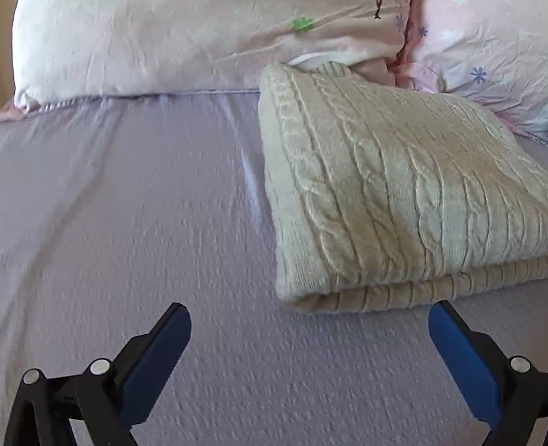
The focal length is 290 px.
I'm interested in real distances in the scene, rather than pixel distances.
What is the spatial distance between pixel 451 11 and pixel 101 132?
1.323ft

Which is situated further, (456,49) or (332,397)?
(456,49)

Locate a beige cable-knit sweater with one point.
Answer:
[406, 201]

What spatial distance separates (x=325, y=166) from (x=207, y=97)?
0.19 meters

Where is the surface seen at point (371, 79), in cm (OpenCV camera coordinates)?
(10.1, -15.7, 27.2)

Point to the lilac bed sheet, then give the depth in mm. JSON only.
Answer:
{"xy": [125, 224], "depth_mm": 162}

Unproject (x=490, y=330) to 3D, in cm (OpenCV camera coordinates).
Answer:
(12.5, 6.4, 12.5)

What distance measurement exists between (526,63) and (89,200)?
51.2 centimetres

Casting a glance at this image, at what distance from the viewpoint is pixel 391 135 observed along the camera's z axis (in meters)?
0.14

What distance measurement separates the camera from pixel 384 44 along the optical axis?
259mm

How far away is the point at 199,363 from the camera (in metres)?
0.12

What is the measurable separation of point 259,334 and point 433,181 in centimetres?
11.3

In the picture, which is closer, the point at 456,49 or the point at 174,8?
the point at 174,8

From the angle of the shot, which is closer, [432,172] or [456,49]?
[432,172]

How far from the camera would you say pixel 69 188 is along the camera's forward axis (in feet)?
0.59

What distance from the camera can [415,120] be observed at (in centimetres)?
16.7

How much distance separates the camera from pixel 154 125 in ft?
0.76

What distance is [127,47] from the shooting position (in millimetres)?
219

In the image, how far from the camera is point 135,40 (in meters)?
0.22
